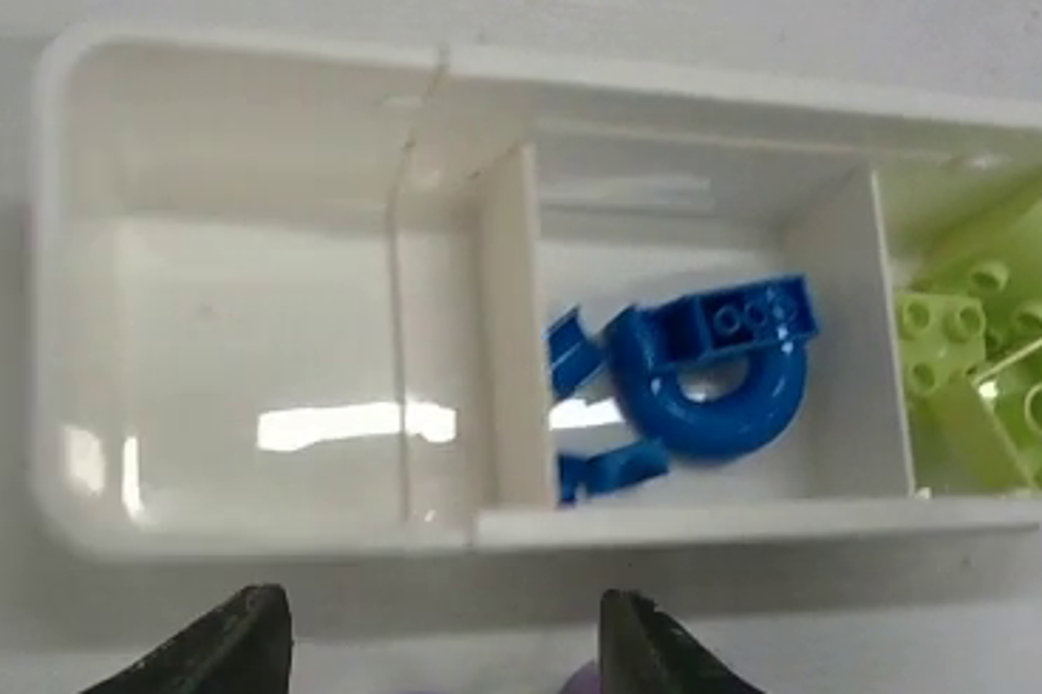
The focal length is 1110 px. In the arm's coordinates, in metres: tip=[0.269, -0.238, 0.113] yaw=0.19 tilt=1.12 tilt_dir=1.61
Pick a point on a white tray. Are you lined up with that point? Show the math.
White tray: pixel (270, 536)
Going straight down, the gripper lands at: (341, 660)
Error right in the image: about -0.021 m
Error up in the image: about 0.017 m
Image right, in the arm's axes = (cos(yaw), sin(yaw)) = (cos(0.19), sin(0.19)) = (0.982, 0.189)
Image up, in the arm's axes = (-sin(yaw), cos(yaw)) = (-0.189, 0.982)
Move = error right * image right + error up * image up = -0.021 * (0.982, 0.189) + 0.017 * (-0.189, 0.982) = (-0.024, 0.013) m
Goal = tip + move = (0.269, -0.238) + (-0.024, 0.013) = (0.245, -0.225) m
Distance to move = sqrt((-0.024)^2 + 0.013^2) = 0.027 m
Lined up (within 0.02 m)? 0.027 >= 0.02, so no
